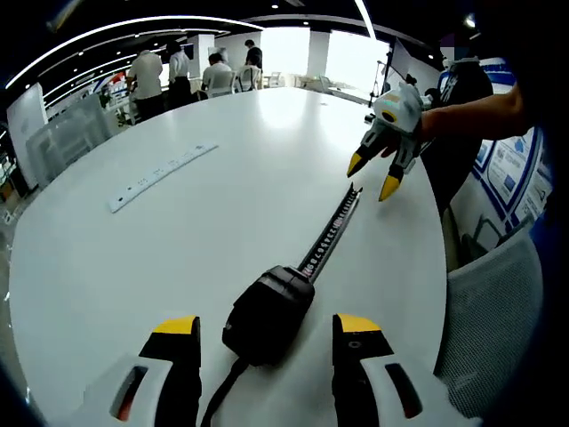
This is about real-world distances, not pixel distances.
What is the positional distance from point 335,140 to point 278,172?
28.4 cm

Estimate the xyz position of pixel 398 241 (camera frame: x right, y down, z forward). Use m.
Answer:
(0.207, 0.028, 0.261)

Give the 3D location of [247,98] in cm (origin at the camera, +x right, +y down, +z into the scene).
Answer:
(-13.7, -68.5, 85.9)

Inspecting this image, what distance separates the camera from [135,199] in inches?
11.03

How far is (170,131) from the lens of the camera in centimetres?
50.5

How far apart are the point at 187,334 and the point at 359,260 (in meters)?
0.22

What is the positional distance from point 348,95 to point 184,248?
3120 millimetres

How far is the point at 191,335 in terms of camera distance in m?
0.08

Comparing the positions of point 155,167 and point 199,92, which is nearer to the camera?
point 155,167

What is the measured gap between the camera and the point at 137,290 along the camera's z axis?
177 mm

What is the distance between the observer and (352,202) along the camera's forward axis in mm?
310

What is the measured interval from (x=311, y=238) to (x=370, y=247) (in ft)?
0.30

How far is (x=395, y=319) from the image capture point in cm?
17.7

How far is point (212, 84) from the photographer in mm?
2112

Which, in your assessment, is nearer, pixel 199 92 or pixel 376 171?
pixel 376 171

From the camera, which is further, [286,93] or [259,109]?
[286,93]

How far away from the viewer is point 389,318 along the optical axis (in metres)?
0.18
